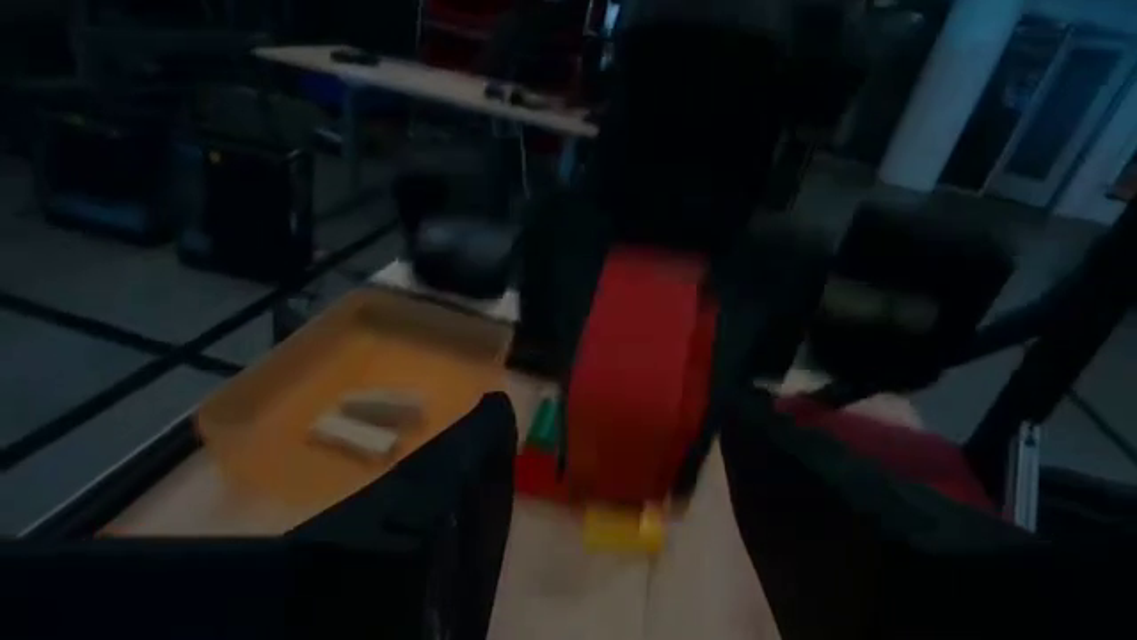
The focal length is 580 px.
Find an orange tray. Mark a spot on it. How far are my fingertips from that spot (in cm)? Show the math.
Where the fingertips would meet: at (625, 426), depth ≈ 11.0 cm
Orange tray: at (384, 340), depth ≈ 66.5 cm
Forward = object depth - fingertip depth = 66.5 - 11.0 = 55.5 cm
Right of the fingertips ≈ -22.7 cm
Down from the fingertips ≈ -0.2 cm
Total distance = √(forward² + right² + down²) = √(55.5² + (-22.7)² + (-0.2)²) = 60.0 cm
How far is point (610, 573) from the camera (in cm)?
45.3
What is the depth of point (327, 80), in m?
2.978
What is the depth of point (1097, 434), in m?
2.358
